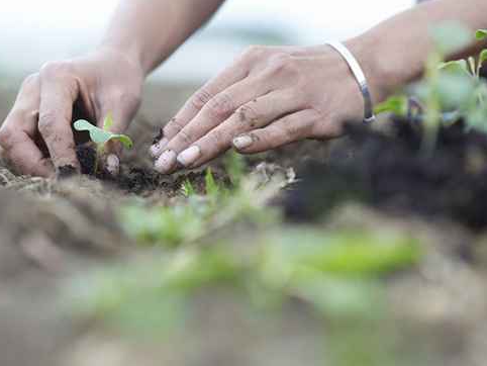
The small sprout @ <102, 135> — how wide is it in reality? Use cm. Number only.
3.9
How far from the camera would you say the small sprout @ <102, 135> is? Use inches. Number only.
27.2
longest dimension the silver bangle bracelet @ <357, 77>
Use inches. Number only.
2.5
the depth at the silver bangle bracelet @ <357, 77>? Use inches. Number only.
30.2
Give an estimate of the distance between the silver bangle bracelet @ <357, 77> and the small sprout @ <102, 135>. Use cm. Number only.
19.4
